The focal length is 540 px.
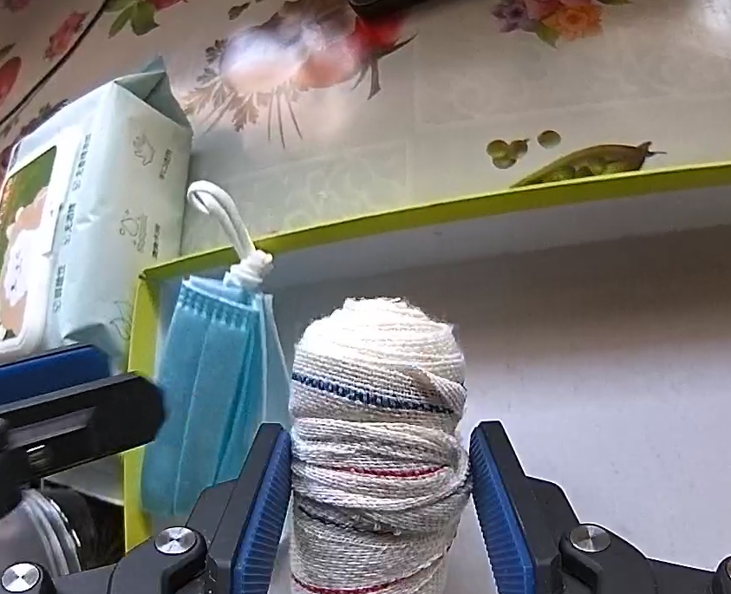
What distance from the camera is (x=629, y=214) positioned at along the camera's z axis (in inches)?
5.40

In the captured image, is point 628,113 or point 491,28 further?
point 491,28

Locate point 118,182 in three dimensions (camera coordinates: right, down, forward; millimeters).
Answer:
(-95, -44, 187)

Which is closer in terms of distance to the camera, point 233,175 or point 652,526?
point 652,526

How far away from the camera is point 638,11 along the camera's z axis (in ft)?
0.551

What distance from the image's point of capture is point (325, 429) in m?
0.111

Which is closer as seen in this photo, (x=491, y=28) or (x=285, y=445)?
(x=285, y=445)

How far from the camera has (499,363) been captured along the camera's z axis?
0.518 ft

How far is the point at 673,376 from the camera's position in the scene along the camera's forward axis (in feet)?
0.442

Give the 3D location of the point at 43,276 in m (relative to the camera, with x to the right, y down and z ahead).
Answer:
(-0.115, -0.008, 0.166)

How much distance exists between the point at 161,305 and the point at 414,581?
0.134 m

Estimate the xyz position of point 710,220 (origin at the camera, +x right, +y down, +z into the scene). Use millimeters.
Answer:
(104, -23, 136)

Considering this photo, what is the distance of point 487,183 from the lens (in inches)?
6.96

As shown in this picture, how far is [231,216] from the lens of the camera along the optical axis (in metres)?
0.169

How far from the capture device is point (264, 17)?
250 mm

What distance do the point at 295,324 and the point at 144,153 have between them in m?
0.097

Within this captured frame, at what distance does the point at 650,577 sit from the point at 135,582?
0.256 feet

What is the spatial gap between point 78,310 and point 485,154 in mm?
151

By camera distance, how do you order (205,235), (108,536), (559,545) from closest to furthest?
1. (559,545)
2. (108,536)
3. (205,235)

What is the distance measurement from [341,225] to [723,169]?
0.361ft

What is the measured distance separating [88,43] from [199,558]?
0.394 meters

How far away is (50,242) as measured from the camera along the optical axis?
0.556 ft

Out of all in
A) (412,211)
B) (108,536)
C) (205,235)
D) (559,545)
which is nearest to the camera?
(559,545)
